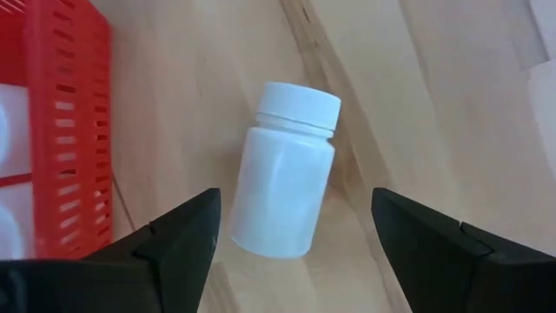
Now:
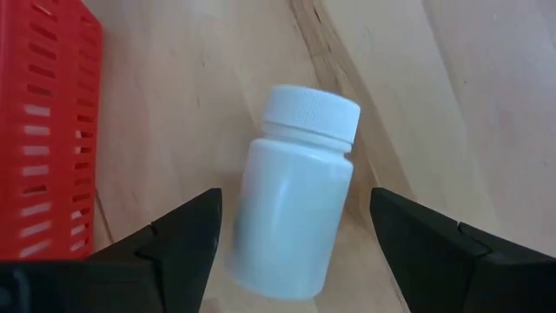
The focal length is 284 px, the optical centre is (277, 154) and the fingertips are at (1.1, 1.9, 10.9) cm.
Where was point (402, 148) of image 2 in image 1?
[378, 130]
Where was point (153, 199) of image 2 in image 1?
[164, 180]
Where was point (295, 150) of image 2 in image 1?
[285, 137]
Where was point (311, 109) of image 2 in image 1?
[298, 103]
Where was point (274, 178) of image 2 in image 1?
[268, 161]
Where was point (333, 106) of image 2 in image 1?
[317, 100]
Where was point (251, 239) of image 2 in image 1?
[251, 210]
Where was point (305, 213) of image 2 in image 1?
[295, 188]
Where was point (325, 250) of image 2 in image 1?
[311, 218]
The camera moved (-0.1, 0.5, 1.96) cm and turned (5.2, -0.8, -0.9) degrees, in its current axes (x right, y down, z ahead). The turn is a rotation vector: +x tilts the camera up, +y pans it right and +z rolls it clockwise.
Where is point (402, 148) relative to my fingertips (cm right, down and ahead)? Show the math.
Match in image 1: (378, 130)
Lens distortion: small
Corrected for the turn = (378, 130) rotated by (-5.2, 0.8, 0.9) degrees = (382, 157)
Shift in x = 382 − 402 = -20 px
Pixels from centre = 382 − 277 = 105 px
Depth = (focal length × move right − pixels from centre × move ahead) ÷ shift = (284 × (-0.1) − 105 × 1.96) ÷ (-20) = (-28.4 − 205.8) ÷ (-20) = -234.2 ÷ (-20) = 11.7 cm
Right of the camera = (x − centre x) × depth ÷ focal length = (402 − 277) × 11.7 ÷ 284 = 5.1 cm
Down from the camera = (y − centre y) × depth ÷ focal length = (148 − 154) × 11.7 ÷ 284 = -0.2 cm
From the fingertips = (right, down, depth) − fingertips = (5.1, -0.2, 11.7) − (1.1, 1.9, 10.9) = (4.0, -2.1, 0.8) cm
Would the fingertips close on that exact spot? maybe
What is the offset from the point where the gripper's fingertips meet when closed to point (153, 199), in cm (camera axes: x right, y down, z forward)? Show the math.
Match in image 1: (164, 180)
Lens distortion: small
Corrected for the turn = (164, 180) rotated by (-5.2, 0.8, 0.9) degrees = (167, 204)
Shift in x = 167 − 153 = 14 px
Pixels from centre = 167 − 277 = -110 px
Depth = (focal length × move right − pixels from centre × move ahead) ÷ shift = (284 × (-0.1) − (-110) × 1.96) ÷ 14 = (-28.4 − (-215.6)) ÷ 14 = 187.2 ÷ 14 = 13.4 cm
Right of the camera = (x − centre x) × depth ÷ focal length = (153 − 277) × 13.4 ÷ 284 = -5.9 cm
Down from the camera = (y − centre y) × depth ÷ focal length = (199 − 154) × 13.4 ÷ 284 = 2.1 cm
From the fingertips = (right, down, depth) − fingertips = (-5.9, 2.1, 13.4) − (1.1, 1.9, 10.9) = (-7.0, 0.2, 2.5) cm
Would the fingertips close on that exact spot? no
